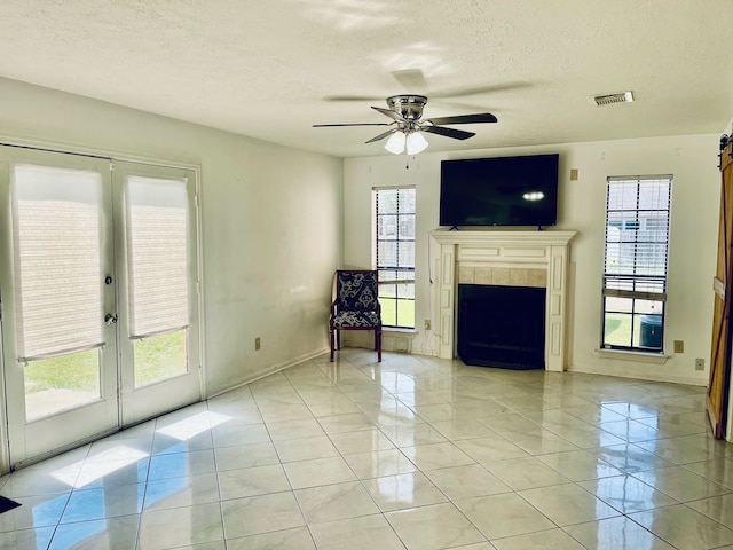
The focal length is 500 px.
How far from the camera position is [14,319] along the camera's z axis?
3.09 m

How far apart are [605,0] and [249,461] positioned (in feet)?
10.4

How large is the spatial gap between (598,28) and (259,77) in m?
1.85

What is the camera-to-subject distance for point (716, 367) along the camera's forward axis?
392 cm

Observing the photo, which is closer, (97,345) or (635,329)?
(97,345)

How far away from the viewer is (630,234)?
523 cm

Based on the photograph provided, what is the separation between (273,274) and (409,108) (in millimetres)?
2580

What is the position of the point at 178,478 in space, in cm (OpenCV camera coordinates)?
(-115, 124, 306)

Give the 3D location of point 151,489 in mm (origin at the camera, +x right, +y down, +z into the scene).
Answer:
(-1249, 1249, 2920)

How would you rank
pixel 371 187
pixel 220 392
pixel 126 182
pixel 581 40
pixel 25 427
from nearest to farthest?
pixel 581 40, pixel 25 427, pixel 126 182, pixel 220 392, pixel 371 187

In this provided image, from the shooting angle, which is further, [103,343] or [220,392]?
[220,392]

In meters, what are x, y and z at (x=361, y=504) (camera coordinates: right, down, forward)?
(-0.03, 1.27, 2.77)

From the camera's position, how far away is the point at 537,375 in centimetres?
534

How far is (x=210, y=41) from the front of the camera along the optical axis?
2.45 metres

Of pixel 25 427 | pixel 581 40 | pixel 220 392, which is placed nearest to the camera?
pixel 581 40

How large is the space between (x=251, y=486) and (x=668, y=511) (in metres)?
2.31

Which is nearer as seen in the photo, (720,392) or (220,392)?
(720,392)

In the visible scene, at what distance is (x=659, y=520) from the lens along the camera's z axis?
2604mm

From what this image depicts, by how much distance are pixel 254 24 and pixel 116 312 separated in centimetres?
244

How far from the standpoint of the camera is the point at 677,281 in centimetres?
500

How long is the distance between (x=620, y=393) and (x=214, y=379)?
149 inches

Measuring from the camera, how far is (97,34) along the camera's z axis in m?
2.35

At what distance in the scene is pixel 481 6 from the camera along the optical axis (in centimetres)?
204
